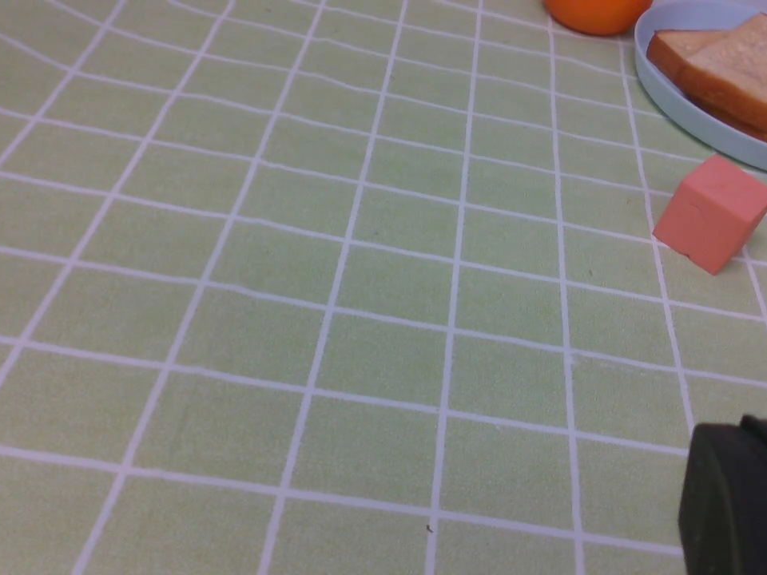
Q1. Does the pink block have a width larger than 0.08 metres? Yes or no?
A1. no

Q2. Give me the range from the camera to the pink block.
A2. approximately 0.33 metres

